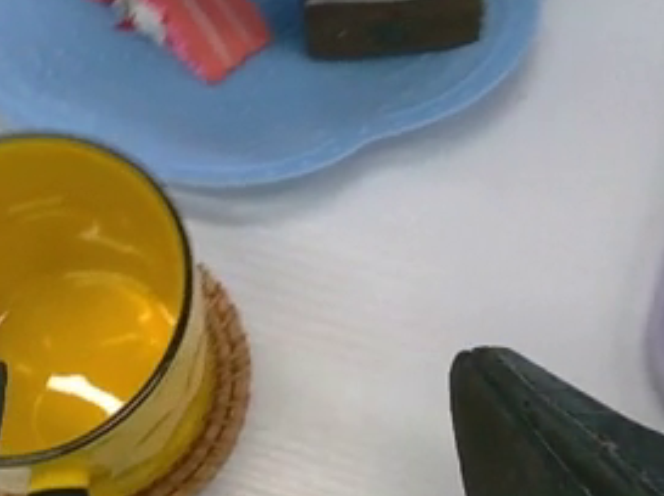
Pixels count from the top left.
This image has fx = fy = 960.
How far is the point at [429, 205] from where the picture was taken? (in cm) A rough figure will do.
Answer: Roughly 34 centimetres.
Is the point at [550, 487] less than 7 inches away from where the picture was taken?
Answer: Yep.
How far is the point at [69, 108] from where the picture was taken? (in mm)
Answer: Roughly 342 millimetres.
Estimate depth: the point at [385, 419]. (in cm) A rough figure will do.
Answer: Roughly 31 centimetres.
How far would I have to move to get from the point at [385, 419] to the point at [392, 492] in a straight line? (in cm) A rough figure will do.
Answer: Roughly 2 centimetres.
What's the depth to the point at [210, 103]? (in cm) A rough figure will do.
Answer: Roughly 35 centimetres.
